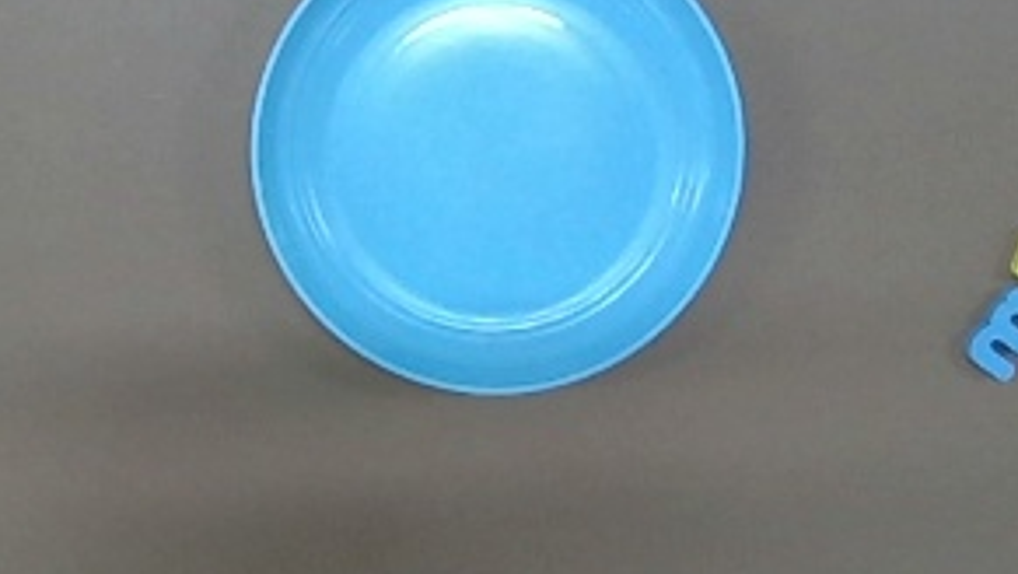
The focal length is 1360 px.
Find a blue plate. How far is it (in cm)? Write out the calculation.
Pixel: (498, 113)
Edge pixels: (253, 150), (743, 150)
Apparent span = 743 - 253 = 490 px
Real span ≈ 19.7 cm
Depth = focal length × real span / apparent span = 1360 × 19.7 / 490 = 54.7 cm
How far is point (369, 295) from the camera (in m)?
0.565
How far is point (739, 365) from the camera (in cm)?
58.0
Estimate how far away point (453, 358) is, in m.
0.563
